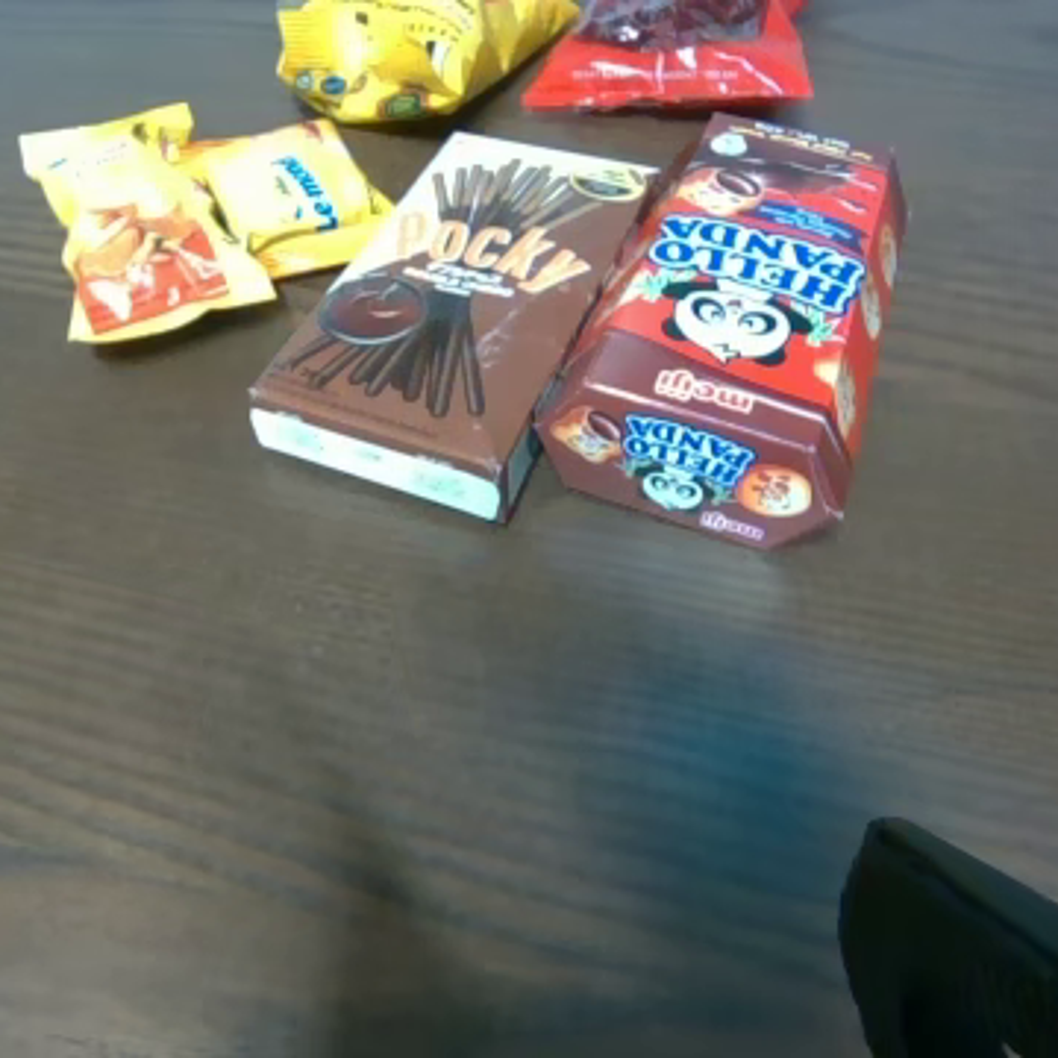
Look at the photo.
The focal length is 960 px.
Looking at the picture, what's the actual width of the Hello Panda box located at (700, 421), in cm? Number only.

7.6

